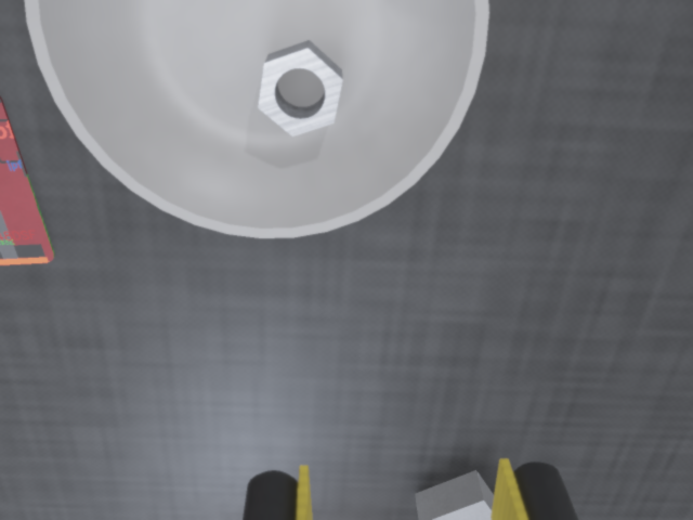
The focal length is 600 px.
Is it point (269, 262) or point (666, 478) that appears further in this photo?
point (666, 478)

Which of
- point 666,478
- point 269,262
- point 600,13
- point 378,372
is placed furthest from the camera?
point 666,478

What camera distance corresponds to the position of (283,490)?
102 millimetres

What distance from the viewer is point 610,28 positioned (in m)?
0.156

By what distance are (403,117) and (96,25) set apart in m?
0.078

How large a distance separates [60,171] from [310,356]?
0.323 ft

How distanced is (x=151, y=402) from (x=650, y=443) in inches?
7.53

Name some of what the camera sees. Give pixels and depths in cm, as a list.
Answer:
- nut (292, 113): 15.5 cm
- bowl (206, 121): 16.2 cm

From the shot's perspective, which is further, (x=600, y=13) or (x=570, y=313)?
(x=570, y=313)

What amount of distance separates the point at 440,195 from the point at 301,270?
1.94 inches

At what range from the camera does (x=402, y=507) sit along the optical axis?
25.3 centimetres

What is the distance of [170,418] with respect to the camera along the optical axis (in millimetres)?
224

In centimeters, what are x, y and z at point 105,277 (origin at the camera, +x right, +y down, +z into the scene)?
(-7.7, 0.6, 19.2)

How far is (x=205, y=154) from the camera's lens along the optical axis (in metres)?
0.163

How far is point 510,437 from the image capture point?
23.2 cm

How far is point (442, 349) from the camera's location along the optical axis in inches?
8.25

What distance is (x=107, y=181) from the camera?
175 mm

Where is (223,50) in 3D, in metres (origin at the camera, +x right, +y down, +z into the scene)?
(-0.031, -0.053, 0.153)
